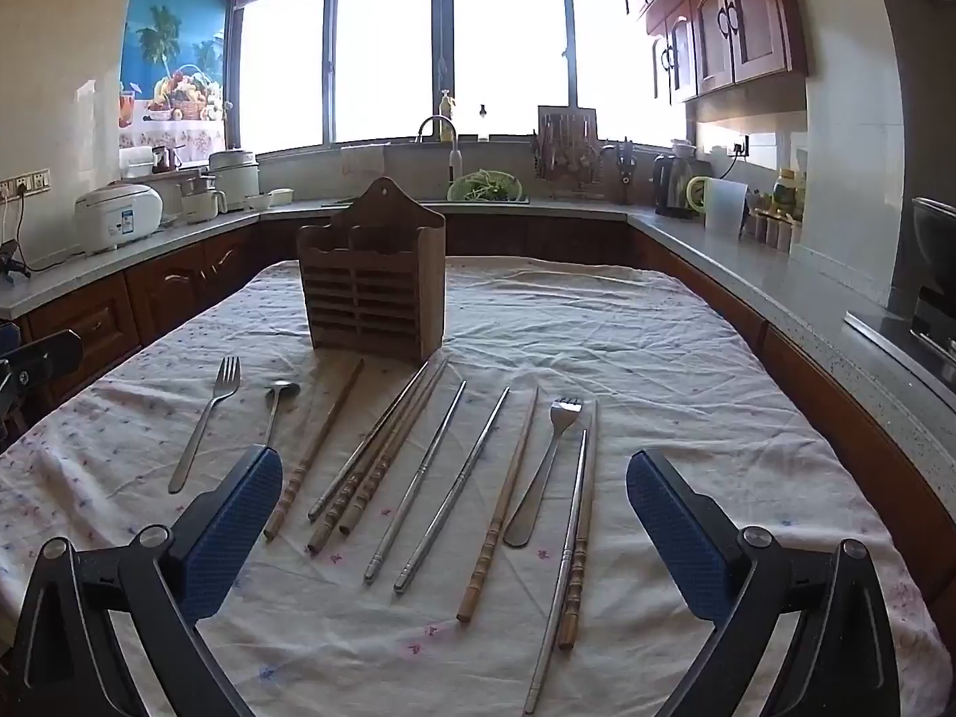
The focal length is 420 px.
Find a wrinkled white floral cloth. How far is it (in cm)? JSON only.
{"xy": [329, 657], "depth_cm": 14.3}
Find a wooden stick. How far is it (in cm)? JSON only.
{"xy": [482, 566], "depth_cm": 19.8}
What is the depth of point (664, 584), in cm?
17.0
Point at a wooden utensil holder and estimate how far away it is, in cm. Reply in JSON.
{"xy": [374, 266], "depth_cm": 39.7}
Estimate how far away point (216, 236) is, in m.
1.303
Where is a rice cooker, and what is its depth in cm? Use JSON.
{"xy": [113, 214], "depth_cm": 99.4}
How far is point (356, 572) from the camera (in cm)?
19.4
